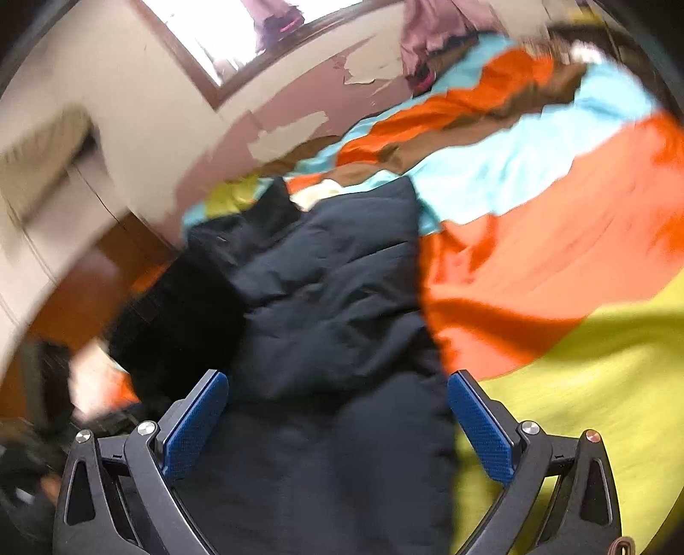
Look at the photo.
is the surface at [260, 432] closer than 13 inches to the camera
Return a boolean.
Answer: True
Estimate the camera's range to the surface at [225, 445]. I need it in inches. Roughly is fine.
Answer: 8 inches
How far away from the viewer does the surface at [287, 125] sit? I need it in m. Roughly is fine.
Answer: 0.90 meters
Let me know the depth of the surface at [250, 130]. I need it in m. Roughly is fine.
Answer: 0.92 meters
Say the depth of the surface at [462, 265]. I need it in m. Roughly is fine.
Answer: 0.21 meters
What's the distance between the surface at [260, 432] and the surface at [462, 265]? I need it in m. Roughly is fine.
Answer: 0.23 meters
